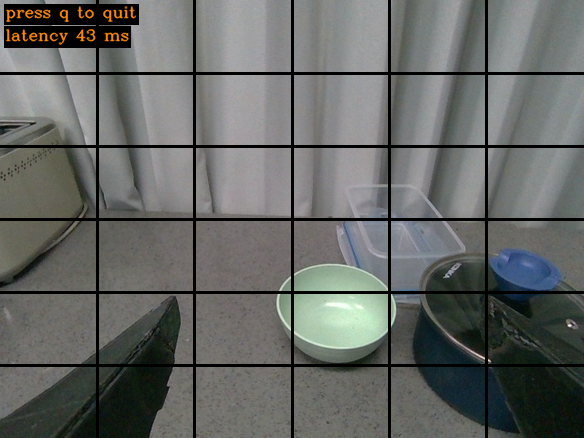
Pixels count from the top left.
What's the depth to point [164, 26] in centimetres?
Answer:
Roughly 53.1 cm from the viewpoint.
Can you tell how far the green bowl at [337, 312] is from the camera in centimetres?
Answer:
It's roughly 47.2 cm from the lens.
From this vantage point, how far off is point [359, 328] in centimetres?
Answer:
The camera is 44.7 cm from point [359, 328].
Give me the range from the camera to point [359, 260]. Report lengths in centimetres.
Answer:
Close to 53.9 cm.
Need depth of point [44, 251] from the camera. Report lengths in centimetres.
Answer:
59.2 cm or so.
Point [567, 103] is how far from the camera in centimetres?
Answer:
Looks like 57.9 cm.
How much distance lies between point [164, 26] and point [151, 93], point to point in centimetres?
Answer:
Around 10.3 cm.
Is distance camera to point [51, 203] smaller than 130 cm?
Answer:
yes
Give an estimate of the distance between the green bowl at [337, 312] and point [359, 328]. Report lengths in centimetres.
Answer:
It's about 3.7 cm.
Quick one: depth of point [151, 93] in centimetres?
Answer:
Point [151, 93] sits about 58.0 cm away.
